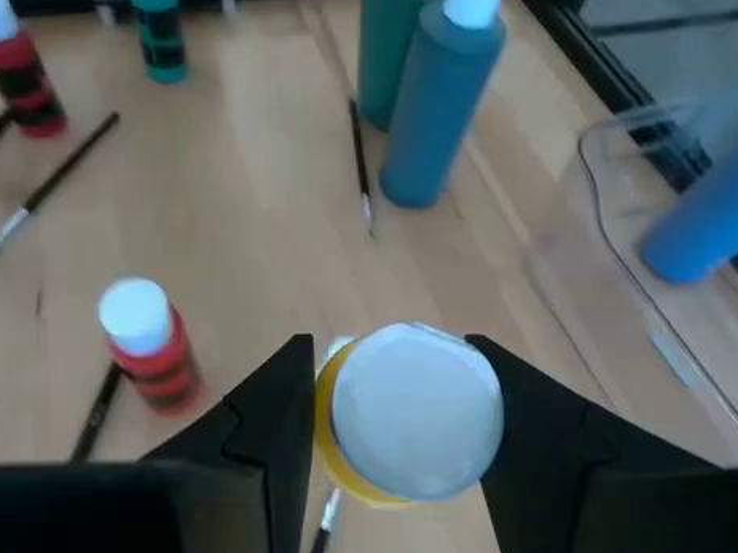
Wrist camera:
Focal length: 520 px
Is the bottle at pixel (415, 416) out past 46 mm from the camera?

Yes.

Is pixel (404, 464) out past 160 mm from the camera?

No.

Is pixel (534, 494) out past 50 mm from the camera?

Yes.

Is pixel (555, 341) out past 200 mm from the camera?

Yes.

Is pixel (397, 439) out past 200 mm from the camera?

No.

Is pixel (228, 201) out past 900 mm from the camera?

No.

